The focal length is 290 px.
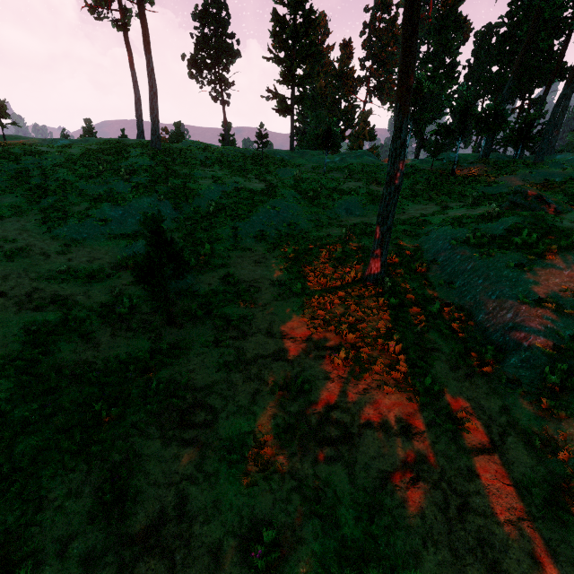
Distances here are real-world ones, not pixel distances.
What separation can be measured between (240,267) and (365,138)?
147ft

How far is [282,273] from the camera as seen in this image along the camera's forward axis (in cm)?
1294

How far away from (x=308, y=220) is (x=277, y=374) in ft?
41.1

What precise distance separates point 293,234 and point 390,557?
14.6 m

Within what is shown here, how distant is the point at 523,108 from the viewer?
4634 centimetres

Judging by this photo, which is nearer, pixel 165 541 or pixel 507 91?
pixel 165 541

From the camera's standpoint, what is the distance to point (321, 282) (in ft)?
38.9

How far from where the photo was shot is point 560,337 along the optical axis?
755cm

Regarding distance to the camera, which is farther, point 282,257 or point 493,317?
point 282,257

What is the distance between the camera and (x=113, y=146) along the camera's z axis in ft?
92.6

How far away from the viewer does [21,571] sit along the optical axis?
397 centimetres

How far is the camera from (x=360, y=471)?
5660mm

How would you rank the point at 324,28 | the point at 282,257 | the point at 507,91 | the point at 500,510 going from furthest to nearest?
1. the point at 324,28
2. the point at 507,91
3. the point at 282,257
4. the point at 500,510

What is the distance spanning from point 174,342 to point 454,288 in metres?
10.0

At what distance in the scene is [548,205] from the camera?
15852mm

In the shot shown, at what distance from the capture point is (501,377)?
294 inches

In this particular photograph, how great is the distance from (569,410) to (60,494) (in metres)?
10.2

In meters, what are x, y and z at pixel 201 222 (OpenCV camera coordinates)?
(-5.13, -3.84, 17.20)

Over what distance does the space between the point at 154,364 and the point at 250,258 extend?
26.0 feet

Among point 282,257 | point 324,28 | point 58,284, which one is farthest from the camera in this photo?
point 324,28

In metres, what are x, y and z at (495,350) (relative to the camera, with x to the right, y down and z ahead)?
(5.94, 1.80, 8.18)

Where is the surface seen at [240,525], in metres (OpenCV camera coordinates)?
(-0.77, 3.94, 4.75)

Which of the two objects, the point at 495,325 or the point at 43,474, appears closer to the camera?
the point at 43,474
